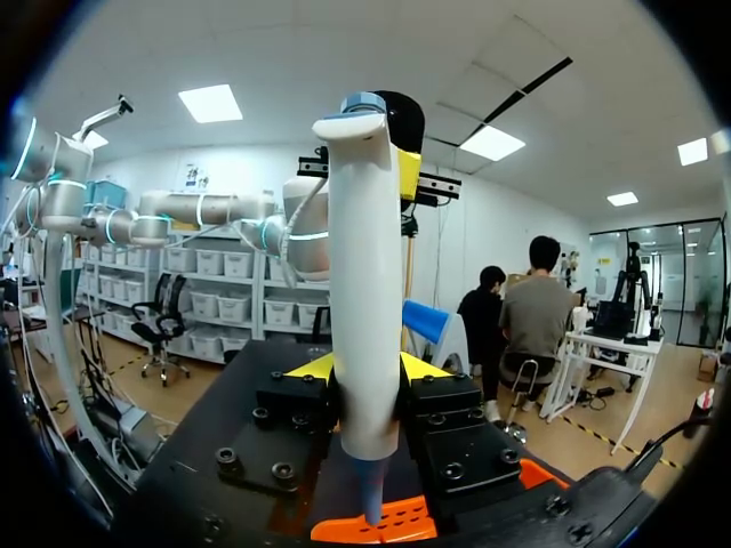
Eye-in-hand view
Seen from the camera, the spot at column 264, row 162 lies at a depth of 256.0 cm.
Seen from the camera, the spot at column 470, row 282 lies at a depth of 311.7 cm.
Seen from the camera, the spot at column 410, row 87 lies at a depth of 156.3 cm.
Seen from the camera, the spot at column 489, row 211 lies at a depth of 322.2 cm.
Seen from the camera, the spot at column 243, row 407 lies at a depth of 45.3 cm.
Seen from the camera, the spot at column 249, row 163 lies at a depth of 251.9 cm.
